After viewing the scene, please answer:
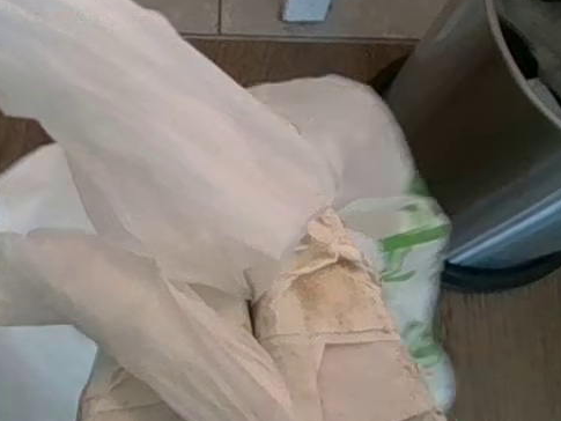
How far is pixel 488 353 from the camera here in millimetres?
685

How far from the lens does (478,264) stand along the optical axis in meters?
0.668

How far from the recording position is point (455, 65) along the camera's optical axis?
475 millimetres

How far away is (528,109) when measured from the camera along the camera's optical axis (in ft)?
1.396

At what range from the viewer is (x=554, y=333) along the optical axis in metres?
0.699

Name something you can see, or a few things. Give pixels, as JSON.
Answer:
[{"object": "trash bag", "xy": [67, 134]}]

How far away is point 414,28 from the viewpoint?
75.1 cm

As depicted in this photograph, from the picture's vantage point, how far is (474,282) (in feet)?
2.244

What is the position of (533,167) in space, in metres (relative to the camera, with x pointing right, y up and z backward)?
(0.143, 0.026, -0.458)

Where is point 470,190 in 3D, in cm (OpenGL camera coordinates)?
(12.5, 1.4, -52.9)

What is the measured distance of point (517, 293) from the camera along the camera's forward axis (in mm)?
706
